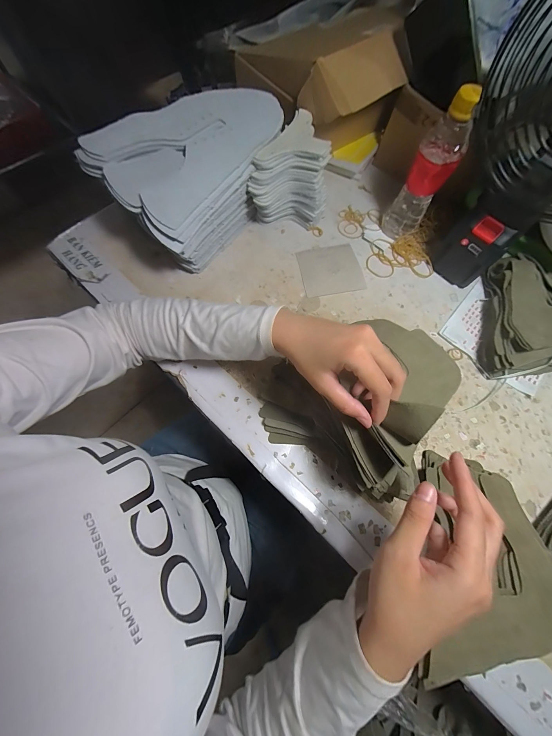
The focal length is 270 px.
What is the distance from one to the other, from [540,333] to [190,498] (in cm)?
49.4

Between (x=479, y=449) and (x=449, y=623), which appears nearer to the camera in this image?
(x=449, y=623)

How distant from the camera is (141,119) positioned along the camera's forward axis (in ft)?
1.262

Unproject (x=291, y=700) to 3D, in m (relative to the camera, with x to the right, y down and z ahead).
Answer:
(0.012, 0.267, 0.217)

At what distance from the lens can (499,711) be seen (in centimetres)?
25.9

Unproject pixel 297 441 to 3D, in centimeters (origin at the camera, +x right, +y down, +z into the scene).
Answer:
(2.7, 9.4, 34.3)

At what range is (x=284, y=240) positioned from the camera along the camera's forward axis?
0.459 metres

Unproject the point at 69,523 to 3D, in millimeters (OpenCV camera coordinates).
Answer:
(-131, 99, 171)

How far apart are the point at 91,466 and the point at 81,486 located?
0.70 inches

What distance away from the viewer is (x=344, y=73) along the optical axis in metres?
0.374

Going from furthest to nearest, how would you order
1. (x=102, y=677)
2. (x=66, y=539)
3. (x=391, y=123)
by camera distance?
(x=391, y=123) > (x=66, y=539) > (x=102, y=677)

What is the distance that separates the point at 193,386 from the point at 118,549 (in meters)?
0.207

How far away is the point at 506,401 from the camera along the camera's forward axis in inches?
14.62

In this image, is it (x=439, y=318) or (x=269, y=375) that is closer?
(x=269, y=375)

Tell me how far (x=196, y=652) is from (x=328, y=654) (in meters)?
0.103

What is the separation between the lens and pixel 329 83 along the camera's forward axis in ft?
1.216

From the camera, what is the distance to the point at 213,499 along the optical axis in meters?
0.375

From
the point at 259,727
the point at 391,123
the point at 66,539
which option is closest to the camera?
the point at 66,539

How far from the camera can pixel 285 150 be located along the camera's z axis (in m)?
0.372

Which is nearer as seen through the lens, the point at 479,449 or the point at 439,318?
the point at 479,449

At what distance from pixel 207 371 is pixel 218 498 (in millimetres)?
184

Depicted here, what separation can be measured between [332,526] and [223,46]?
5.459ft

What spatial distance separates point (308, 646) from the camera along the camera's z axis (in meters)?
0.229
